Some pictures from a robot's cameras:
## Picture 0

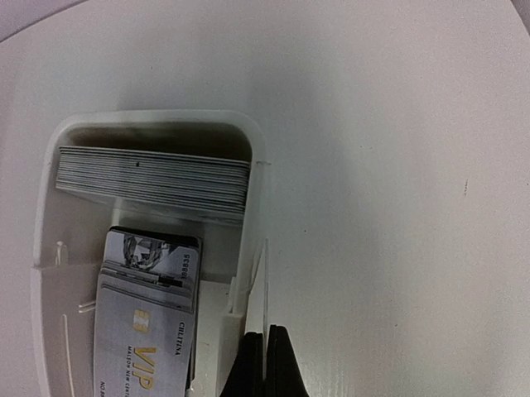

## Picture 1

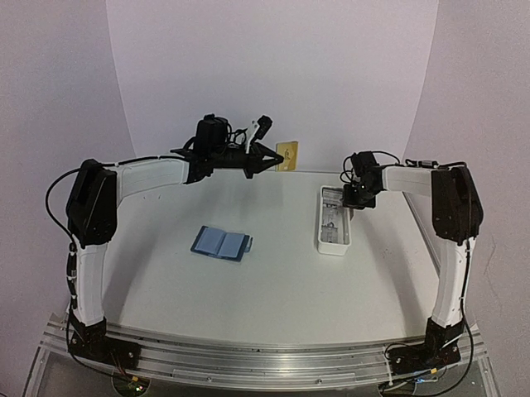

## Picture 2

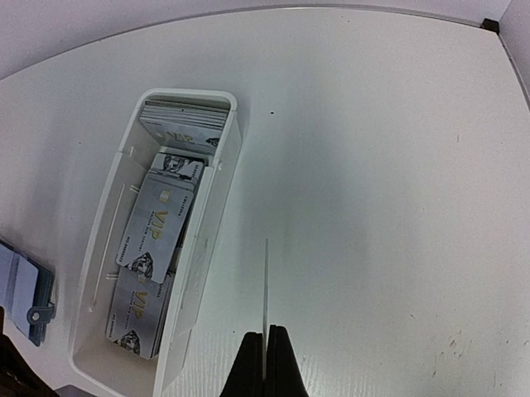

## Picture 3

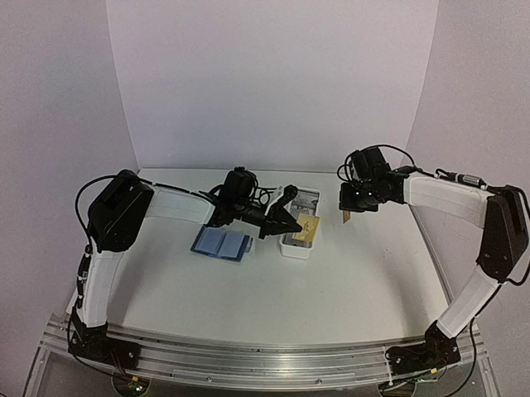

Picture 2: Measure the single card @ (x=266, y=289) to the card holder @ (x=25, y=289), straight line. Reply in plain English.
~30.5 cm
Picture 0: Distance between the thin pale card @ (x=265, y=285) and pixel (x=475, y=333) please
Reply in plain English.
I get 14.6 cm.
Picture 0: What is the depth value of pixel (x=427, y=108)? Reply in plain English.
It's roughly 15.6 cm from the lens.
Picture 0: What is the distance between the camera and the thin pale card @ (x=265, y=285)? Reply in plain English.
Estimated at 14.9 cm.
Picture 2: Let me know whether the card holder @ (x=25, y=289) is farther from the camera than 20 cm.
Yes
